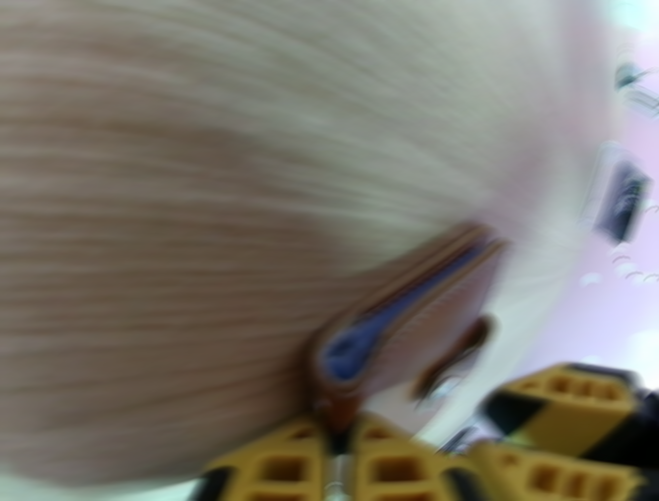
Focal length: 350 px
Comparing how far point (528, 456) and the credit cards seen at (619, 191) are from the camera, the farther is the credit cards seen at (619, 191).
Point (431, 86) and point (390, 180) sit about 22 millimeters from each other.
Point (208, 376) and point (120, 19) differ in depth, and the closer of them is point (120, 19).
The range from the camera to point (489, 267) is 97 millimeters.
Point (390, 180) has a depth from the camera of 67 millimeters.
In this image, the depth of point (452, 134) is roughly 73 millimeters.
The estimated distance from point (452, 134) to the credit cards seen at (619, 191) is 389 millimeters.
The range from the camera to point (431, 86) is 61 millimeters.
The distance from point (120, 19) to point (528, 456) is 129 millimeters.
